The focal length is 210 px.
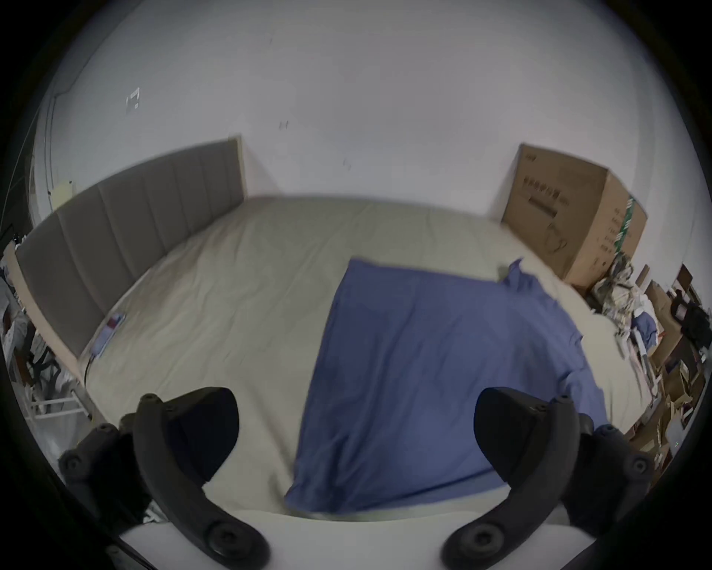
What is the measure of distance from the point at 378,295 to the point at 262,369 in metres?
0.26

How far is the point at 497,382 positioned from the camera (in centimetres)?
27.9

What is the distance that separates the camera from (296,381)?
27.8cm

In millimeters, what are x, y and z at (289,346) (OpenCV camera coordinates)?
(-110, 100, 324)

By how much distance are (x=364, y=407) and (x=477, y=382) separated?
0.19m

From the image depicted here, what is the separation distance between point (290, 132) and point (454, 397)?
1.20 meters

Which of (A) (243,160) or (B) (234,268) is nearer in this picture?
(B) (234,268)

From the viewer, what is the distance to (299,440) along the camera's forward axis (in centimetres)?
21.1

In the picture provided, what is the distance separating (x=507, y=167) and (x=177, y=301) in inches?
58.15

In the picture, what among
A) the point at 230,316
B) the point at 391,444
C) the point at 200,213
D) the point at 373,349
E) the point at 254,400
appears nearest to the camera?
the point at 391,444

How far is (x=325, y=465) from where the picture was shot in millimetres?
187

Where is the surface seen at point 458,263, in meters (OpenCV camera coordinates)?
(0.295, -0.064, 0.561)

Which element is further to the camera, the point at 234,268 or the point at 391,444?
the point at 234,268

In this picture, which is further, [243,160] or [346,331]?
[243,160]

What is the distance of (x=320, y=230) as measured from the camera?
66.5 centimetres

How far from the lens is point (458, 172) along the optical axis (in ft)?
2.94

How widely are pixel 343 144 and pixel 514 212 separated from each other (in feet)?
3.15

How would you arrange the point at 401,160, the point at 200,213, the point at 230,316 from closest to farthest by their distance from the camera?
1. the point at 230,316
2. the point at 200,213
3. the point at 401,160

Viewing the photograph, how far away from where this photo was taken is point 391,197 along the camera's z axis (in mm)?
1032

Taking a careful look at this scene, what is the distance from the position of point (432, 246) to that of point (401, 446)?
55.8 centimetres

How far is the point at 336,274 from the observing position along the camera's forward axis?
0.48 m

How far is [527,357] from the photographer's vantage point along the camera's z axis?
0.32m

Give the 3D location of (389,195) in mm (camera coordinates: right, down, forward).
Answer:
(174, -474, 1023)
